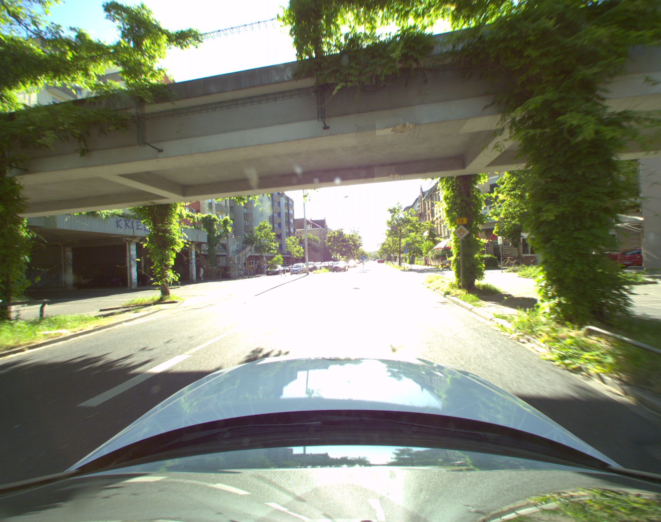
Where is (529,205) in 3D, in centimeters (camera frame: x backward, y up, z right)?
(-496, 107, 390)

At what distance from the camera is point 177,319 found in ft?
24.9

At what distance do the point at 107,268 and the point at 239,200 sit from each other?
111 feet

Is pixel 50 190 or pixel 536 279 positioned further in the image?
pixel 50 190

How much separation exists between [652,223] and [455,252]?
426 inches

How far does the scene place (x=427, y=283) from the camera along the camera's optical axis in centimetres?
1353

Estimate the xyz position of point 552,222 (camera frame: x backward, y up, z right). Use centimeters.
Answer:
(-461, 69, 406)

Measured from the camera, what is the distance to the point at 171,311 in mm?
9454

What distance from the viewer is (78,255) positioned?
3349cm

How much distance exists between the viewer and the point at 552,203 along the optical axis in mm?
4570

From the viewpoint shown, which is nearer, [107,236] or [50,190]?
[50,190]

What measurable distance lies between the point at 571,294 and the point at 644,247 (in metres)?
14.1

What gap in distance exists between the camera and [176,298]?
1255 centimetres

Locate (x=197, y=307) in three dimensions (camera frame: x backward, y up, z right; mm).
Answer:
(-10073, -1907, -5618)

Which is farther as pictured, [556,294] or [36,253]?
[36,253]

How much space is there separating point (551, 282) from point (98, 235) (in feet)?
97.9

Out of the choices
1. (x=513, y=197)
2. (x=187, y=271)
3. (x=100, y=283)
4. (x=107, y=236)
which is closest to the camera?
(x=513, y=197)

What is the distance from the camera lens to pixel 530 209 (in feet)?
16.0

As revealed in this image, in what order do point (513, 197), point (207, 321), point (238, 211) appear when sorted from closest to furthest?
point (513, 197) < point (207, 321) < point (238, 211)

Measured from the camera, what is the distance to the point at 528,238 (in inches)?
234

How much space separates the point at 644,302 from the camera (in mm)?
5923

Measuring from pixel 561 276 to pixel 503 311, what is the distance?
1954 mm

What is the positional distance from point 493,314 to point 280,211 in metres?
62.8
